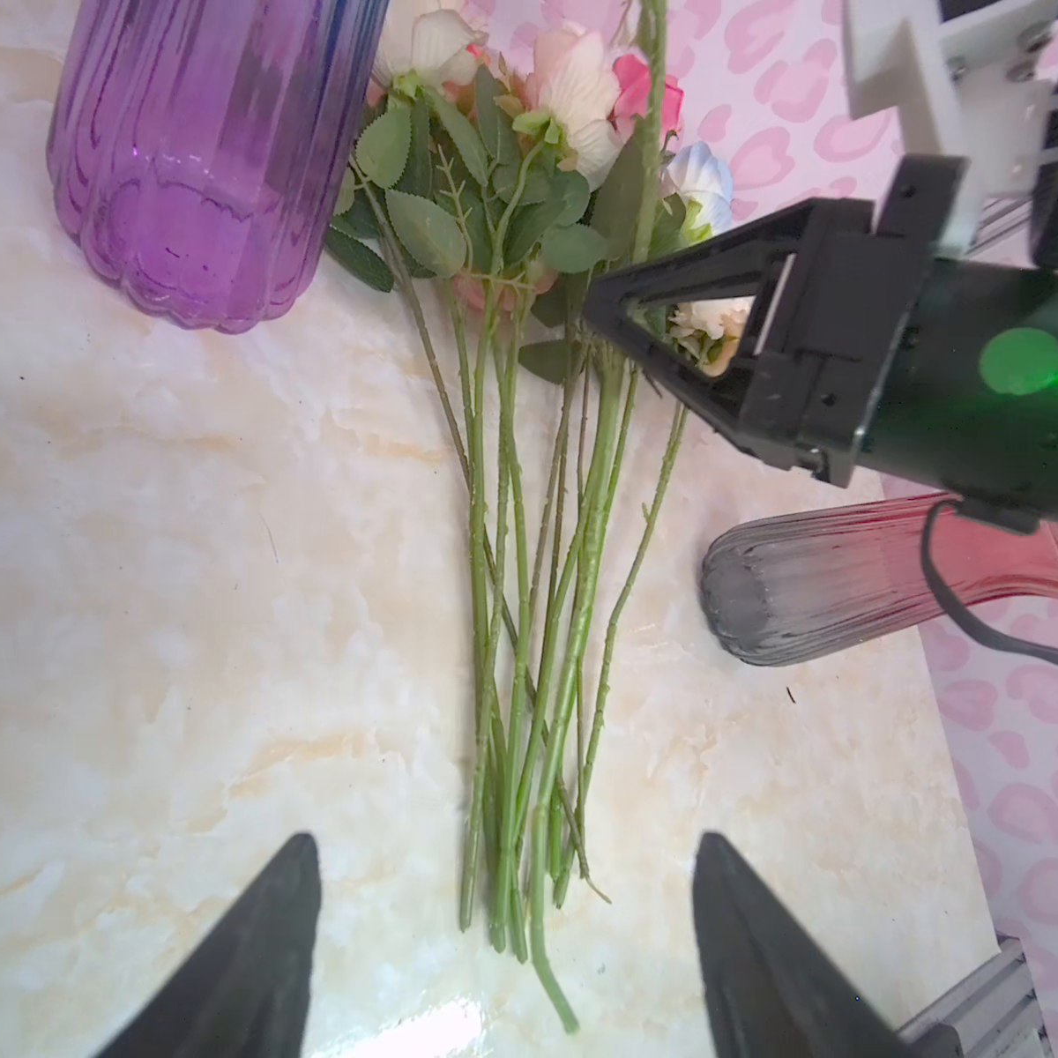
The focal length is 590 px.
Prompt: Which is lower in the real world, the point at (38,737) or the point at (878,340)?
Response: point at (38,737)

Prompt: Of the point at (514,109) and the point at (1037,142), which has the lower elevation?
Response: point at (514,109)

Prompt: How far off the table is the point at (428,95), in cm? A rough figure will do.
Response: 6

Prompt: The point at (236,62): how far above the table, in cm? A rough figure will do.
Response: 12

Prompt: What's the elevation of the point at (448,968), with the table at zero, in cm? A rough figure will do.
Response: 0

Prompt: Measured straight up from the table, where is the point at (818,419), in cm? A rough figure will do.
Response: 21

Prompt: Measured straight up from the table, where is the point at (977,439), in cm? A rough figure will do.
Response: 23

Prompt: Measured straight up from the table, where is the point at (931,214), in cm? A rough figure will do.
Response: 24

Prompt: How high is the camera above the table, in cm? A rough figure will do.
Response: 27

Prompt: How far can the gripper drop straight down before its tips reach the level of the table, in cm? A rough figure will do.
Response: 18

